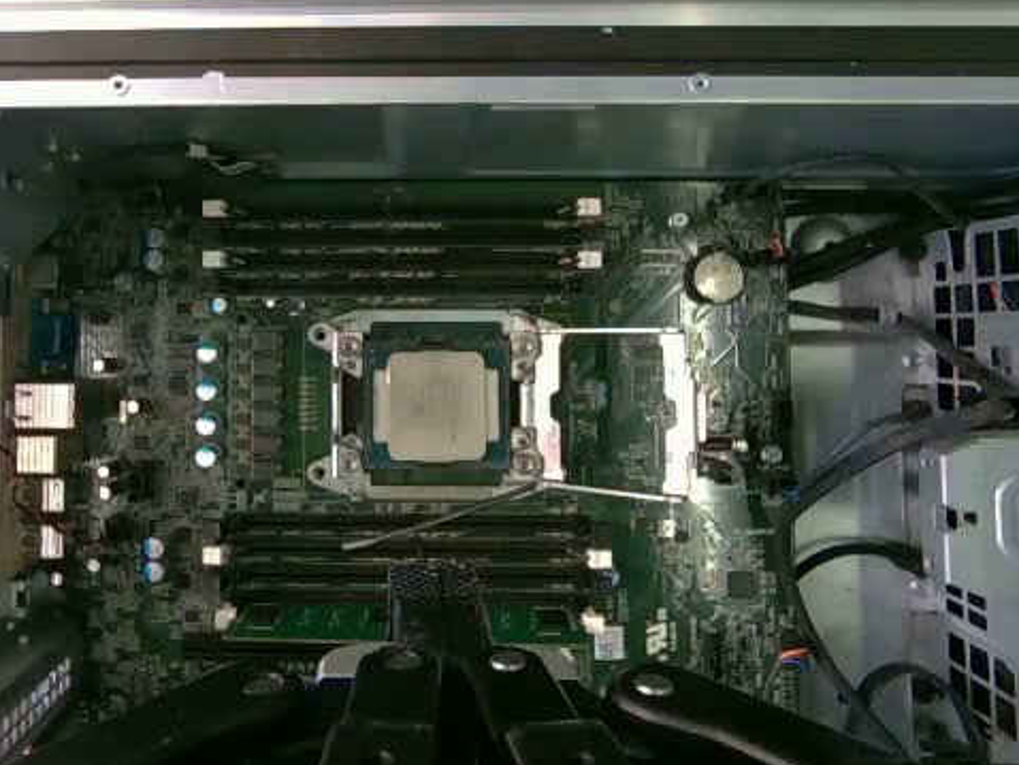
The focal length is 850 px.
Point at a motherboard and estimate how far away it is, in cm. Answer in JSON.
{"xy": [273, 371], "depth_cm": 33.8}
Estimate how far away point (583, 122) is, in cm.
25.2
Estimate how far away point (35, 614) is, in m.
0.322
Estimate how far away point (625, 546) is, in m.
0.337
